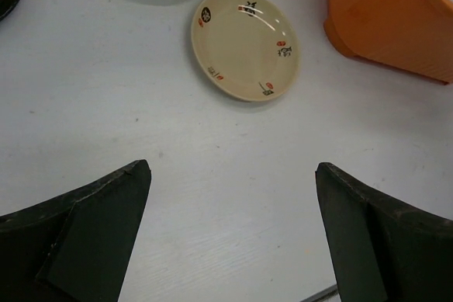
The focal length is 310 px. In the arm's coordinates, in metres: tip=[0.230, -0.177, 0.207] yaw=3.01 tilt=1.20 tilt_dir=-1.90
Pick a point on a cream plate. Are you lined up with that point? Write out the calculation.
Cream plate: pixel (245, 44)
Spot straight below the gripper: (155, 194)
Gap right in the picture ≈ 0.098 m
Gap up in the picture ≈ 0.194 m
Picture right, in the arm's axes = (cos(yaw), sin(yaw)) = (cos(3.01), sin(3.01)) = (-0.991, 0.131)
Picture up, in the arm's axes = (-sin(yaw), cos(yaw)) = (-0.131, -0.991)
Move = gap right · picture right + gap up · picture up = 0.098 · (-0.991, 0.131) + 0.194 · (-0.131, -0.991) = (-0.123, -0.179) m
New position = tip + move = (0.230, -0.177) + (-0.123, -0.179) = (0.107, -0.356) m
Length of the move = √((-0.123)² + (-0.179)²) = 0.217 m
Lined up (within 0.02 m)? 0.217 ≥ 0.02, so no
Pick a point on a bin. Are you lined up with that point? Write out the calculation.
Bin: pixel (388, 15)
Spot straight below the gripper: (155, 194)
Gap right in the picture ≈ 0.239 m
Gap up in the picture ≈ 0.213 m
Picture right, in the arm's axes = (cos(yaw), sin(yaw)) = (cos(3.01), sin(3.01)) = (-0.991, 0.131)
Picture up, in the arm's axes = (-sin(yaw), cos(yaw)) = (-0.131, -0.991)
Move = gap right · picture right + gap up · picture up = 0.239 · (-0.991, 0.131) + 0.213 · (-0.131, -0.991) = (-0.265, -0.180) m
New position = tip + move = (0.230, -0.177) + (-0.265, -0.180) = (-0.035, -0.357) m
Length of the move = √((-0.265)² + (-0.180)²) = 0.320 m
Lined up (within 0.02 m)? 0.320 ≥ 0.02, so no
